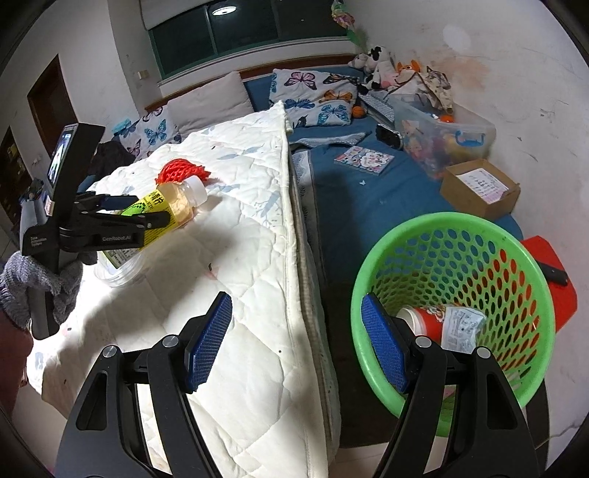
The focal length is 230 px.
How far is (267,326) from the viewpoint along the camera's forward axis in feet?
0.544

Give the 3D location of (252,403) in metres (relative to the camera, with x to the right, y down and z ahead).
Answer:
(-0.031, 0.116, 0.124)

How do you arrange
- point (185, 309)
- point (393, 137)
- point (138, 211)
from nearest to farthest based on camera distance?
point (185, 309) → point (138, 211) → point (393, 137)

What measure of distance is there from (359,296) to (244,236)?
13.1cm

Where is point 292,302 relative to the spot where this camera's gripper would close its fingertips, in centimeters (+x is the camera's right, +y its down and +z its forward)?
(-0.4, 1.6, 4.7)

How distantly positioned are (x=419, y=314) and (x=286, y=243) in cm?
23.2

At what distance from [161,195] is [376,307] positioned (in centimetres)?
25.5

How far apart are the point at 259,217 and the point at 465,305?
1.216 feet

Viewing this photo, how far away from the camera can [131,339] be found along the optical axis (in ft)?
0.546

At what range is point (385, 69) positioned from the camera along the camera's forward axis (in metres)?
1.052

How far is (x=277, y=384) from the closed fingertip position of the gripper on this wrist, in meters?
0.067

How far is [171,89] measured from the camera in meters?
1.758

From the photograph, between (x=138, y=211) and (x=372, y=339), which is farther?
(x=138, y=211)

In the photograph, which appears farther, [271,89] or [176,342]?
[271,89]

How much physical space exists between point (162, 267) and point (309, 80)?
1.491 meters

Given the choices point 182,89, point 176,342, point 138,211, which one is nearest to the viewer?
point 176,342

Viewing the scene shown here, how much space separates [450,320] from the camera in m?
0.260

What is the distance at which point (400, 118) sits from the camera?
2.686 feet

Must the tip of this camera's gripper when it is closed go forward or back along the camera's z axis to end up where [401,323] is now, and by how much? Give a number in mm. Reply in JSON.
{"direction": "back", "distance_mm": 43}

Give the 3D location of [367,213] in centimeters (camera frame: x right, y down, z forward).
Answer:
(21.7, -7.3, 66.8)

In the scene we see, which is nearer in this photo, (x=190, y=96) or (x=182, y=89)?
(x=190, y=96)

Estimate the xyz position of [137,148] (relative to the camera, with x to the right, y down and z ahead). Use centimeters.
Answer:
(-126.0, -70.5, 137.7)

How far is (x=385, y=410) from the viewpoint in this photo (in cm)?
28.8

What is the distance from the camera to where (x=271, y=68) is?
4.781ft

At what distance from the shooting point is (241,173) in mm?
335

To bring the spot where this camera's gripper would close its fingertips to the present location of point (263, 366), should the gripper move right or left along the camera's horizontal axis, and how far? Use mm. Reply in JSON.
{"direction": "left", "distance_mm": 25}

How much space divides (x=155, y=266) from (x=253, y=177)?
18.2 cm
